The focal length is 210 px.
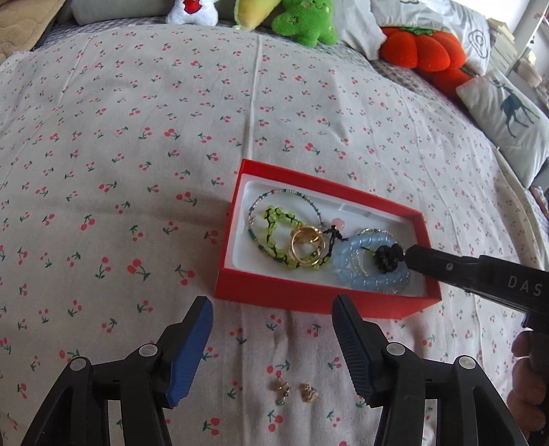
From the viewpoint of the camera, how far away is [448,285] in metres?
0.245

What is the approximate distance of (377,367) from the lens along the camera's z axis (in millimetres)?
68

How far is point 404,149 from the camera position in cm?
36.6

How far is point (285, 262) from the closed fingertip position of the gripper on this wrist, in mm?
43

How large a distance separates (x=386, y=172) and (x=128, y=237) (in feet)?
0.999

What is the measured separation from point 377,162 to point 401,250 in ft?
0.551

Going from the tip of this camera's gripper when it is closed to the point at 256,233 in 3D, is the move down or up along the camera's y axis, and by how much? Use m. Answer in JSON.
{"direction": "up", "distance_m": 0.032}

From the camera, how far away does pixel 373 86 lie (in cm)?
38.3

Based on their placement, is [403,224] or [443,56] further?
[443,56]

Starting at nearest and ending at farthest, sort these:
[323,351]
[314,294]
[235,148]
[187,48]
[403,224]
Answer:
1. [314,294]
2. [323,351]
3. [403,224]
4. [235,148]
5. [187,48]

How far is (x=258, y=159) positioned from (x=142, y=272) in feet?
0.524

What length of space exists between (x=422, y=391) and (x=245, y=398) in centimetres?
13.6

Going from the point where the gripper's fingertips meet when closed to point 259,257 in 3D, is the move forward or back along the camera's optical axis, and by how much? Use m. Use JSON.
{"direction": "forward", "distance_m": 0.040}

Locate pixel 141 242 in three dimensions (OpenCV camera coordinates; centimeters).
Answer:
(-10.5, 0.9, 17.9)

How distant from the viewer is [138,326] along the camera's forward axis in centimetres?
14.9

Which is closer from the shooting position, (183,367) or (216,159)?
(183,367)

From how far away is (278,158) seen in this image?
263 millimetres

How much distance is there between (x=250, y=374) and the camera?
0.522 ft

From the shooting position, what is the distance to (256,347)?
17.1cm

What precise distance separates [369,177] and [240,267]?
0.206m

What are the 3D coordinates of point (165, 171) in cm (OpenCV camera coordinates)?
(-10.4, -5.7, 22.1)

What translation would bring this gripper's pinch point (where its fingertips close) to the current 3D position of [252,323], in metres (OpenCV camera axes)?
(-0.017, 0.034, 0.049)

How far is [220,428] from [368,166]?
0.311 meters

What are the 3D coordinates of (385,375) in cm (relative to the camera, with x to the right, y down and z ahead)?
(3.5, 4.6, 6.5)

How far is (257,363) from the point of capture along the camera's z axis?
0.165 meters

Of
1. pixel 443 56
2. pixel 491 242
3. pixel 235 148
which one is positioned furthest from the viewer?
pixel 443 56

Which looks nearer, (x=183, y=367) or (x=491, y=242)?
(x=183, y=367)
